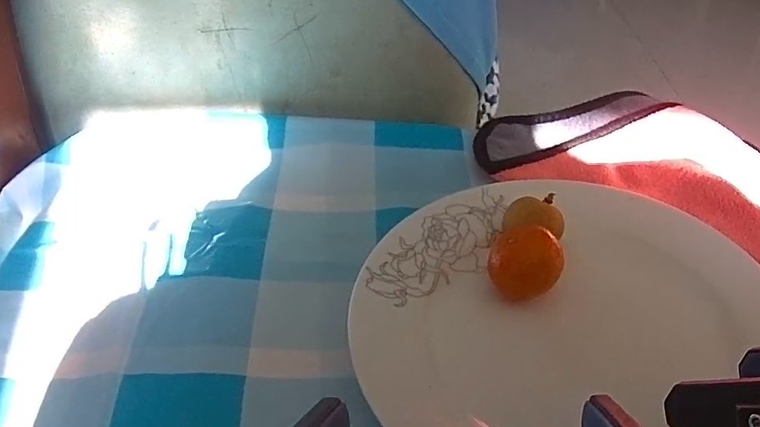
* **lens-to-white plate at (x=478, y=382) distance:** 0.243 metres
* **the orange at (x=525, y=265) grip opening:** 0.034 metres
